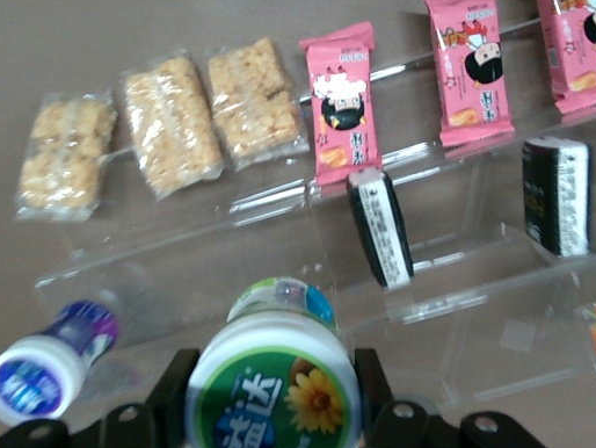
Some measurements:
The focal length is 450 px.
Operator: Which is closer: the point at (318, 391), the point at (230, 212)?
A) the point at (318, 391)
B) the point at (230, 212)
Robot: A) the point at (318, 391)
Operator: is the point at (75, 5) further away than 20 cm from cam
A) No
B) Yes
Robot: B) Yes
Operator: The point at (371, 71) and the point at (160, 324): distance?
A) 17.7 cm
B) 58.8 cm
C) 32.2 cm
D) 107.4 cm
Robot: C) 32.2 cm
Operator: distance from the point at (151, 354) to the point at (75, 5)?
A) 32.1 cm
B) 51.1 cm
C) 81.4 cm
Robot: A) 32.1 cm
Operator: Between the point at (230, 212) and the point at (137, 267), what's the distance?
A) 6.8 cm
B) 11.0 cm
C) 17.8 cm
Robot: B) 11.0 cm
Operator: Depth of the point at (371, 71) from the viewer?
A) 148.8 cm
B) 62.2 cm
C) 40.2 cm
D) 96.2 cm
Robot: C) 40.2 cm
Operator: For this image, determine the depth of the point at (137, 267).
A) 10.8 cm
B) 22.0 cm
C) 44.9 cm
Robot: C) 44.9 cm
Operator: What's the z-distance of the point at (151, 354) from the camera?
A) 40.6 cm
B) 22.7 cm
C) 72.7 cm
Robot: A) 40.6 cm
